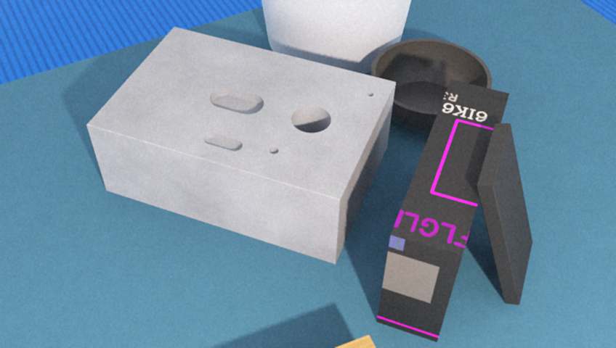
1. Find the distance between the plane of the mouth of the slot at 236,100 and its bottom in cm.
About 0.7 cm.
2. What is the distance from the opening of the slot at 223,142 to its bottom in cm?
About 0.4 cm.
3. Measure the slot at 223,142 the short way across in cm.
About 1.0 cm.
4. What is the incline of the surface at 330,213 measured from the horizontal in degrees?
About 90°.
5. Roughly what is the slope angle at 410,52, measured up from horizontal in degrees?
About 80°.
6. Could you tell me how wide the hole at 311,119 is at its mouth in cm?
About 2.6 cm.
